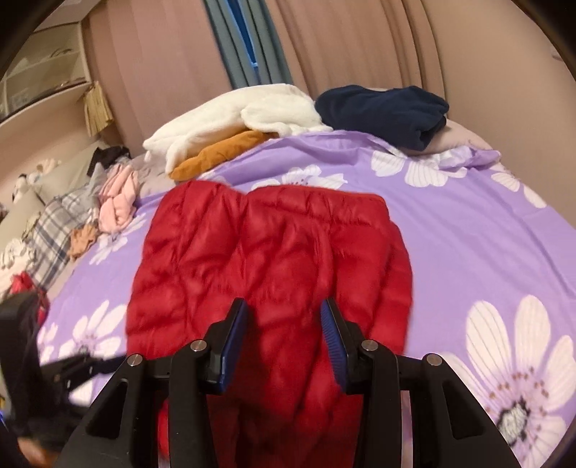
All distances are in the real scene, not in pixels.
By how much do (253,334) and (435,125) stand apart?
463 mm

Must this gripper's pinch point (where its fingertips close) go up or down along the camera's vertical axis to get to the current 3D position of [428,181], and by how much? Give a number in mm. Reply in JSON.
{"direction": "up", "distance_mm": 142}

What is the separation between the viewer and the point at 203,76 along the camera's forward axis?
88.5cm

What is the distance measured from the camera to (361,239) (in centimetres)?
17.4

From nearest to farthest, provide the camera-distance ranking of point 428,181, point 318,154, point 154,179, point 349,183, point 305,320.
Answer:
point 305,320, point 428,181, point 349,183, point 318,154, point 154,179

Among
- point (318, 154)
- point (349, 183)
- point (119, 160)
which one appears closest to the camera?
point (349, 183)

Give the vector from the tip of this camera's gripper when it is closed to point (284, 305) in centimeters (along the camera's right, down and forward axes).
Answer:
(-0.3, -0.1, 0.3)

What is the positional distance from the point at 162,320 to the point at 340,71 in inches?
47.59

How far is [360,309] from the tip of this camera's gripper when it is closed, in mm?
47

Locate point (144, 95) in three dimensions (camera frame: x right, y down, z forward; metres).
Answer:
(-0.889, -0.942, 0.927)

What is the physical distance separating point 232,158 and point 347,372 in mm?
505

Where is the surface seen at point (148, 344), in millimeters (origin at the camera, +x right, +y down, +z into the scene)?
(-92, 64, 117)

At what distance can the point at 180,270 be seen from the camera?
0.496 ft

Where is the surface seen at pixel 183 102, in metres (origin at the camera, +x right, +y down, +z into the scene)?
(-0.606, -0.845, 0.991)

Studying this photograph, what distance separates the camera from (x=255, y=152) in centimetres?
46.1

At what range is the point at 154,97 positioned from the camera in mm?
943

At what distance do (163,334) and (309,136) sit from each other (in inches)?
16.77

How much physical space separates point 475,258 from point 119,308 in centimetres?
49.9

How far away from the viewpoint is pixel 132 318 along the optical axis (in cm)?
12.6

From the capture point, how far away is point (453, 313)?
0.487 ft

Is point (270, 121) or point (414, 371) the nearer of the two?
point (414, 371)

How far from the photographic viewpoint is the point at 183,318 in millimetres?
131

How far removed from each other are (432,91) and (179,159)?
1.243m

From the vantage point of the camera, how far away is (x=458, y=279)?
170mm

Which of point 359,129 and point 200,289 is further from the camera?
point 359,129

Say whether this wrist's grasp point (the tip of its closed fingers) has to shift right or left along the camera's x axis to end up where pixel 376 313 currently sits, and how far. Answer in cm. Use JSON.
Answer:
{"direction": "right", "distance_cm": 6.1}

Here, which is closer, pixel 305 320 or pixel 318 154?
pixel 305 320
